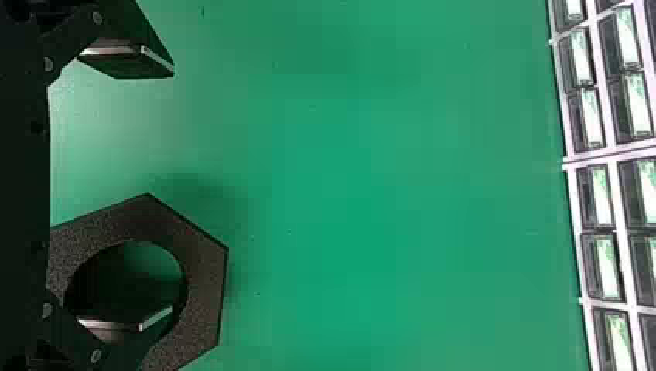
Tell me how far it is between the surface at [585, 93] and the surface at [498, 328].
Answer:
My estimate is 0.294 metres.
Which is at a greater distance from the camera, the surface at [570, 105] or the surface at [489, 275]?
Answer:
The surface at [570, 105] is further.
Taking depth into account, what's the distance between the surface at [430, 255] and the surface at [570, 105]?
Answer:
Just about 0.278 metres.
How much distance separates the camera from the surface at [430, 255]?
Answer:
About 0.321 metres from the camera.
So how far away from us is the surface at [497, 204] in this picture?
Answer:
Depth: 0.364 metres.
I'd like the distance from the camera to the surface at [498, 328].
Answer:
Depth: 0.340 metres.
